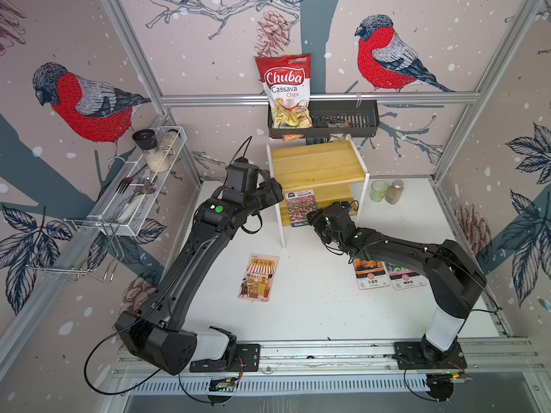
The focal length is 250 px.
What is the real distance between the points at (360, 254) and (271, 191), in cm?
28.3
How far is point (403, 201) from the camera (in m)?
1.14
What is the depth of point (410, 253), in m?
0.54
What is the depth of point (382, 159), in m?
1.23
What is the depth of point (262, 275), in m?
0.91
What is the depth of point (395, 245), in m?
0.58
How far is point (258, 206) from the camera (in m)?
0.62
